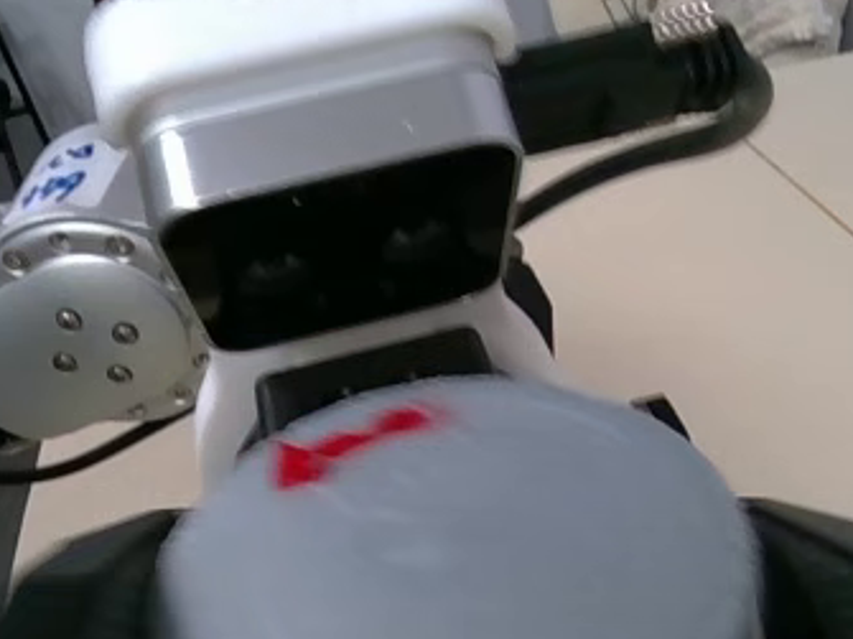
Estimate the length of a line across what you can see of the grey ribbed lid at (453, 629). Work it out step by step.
Real size ≈ 4.6 cm
Opposite edges: (163, 637), (751, 621)
Size in the image = √((751 - 163)² + (637 - 621)²) = 588 px
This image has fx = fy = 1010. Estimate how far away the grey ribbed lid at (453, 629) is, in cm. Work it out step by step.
Depth = focal length × real size / size in the image = 1010 × 4.6 / 588 = 7.9 cm
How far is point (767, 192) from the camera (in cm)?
50.8
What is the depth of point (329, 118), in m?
0.102
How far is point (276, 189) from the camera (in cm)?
10.1
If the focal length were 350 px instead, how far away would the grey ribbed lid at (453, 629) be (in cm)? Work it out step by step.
Depth = focal length × real size / size in the image = 350 × 4.6 / 588 = 2.7 cm
